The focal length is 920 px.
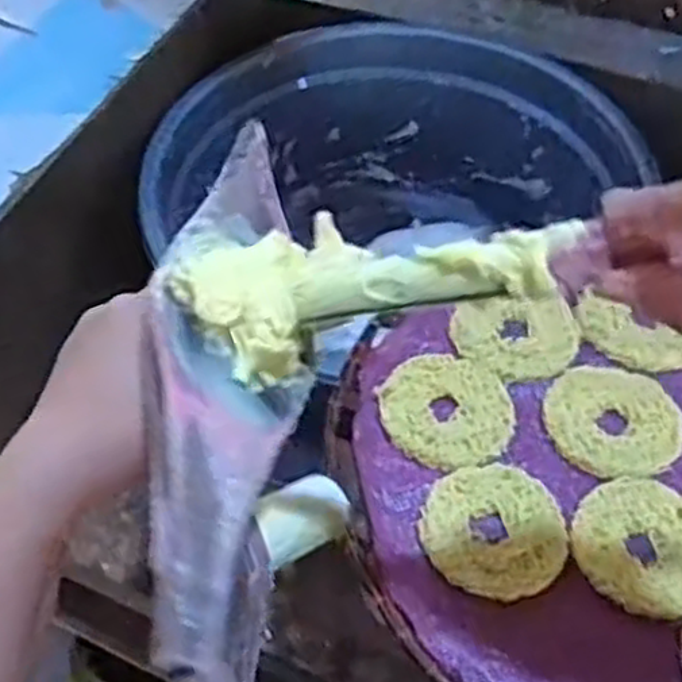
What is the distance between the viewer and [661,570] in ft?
1.678

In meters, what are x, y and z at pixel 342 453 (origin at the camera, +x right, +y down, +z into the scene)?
(-0.001, 0.070, 0.559)

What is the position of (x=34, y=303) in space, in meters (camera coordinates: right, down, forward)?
(-0.259, -0.031, 0.756)

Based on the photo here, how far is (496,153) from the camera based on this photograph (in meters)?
0.931

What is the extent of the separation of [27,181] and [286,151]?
34.0 cm

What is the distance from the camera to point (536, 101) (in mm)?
877

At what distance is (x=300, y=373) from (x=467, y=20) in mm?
809

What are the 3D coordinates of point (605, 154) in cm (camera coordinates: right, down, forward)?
(22.9, -16.1, 85.2)

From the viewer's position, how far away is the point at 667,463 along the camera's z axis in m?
0.559

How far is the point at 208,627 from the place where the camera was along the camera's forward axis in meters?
0.243

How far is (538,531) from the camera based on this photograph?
52.0cm

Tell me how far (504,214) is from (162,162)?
1.189ft

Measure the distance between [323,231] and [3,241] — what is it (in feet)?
1.598

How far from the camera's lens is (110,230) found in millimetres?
820

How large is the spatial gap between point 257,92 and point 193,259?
1.823ft

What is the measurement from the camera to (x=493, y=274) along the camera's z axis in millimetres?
313

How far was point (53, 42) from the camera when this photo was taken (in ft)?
2.486

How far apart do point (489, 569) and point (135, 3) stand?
571mm
